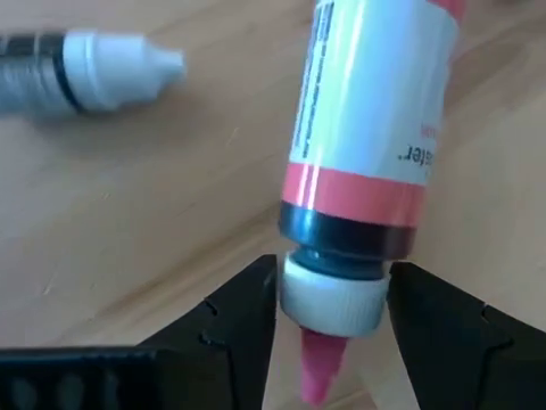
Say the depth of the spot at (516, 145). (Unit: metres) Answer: 0.112 m
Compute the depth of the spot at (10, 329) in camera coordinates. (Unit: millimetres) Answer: 111 mm
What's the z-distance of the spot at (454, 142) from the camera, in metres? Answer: 0.111 m
